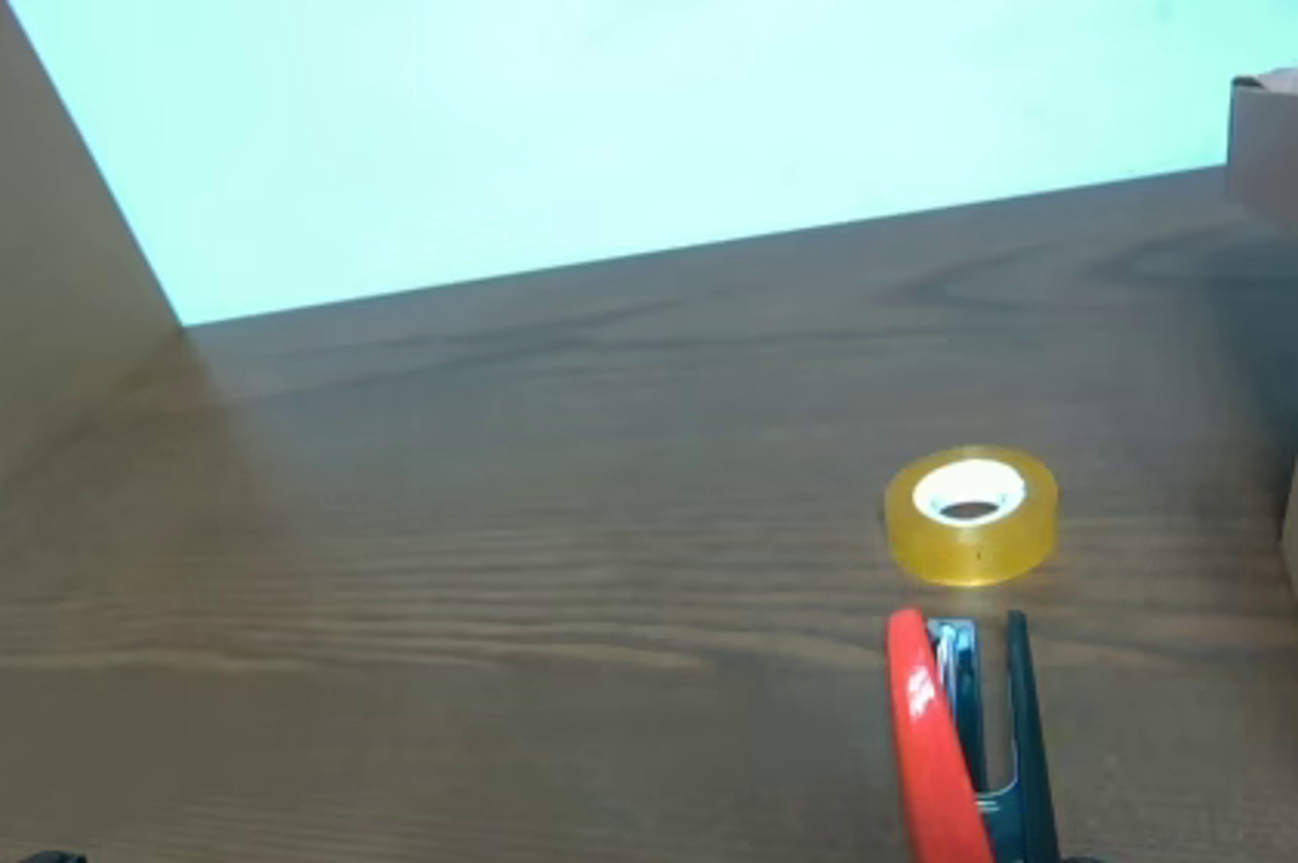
- How wide must the gripper open to fit around the tape roll?
- About 5.3 centimetres
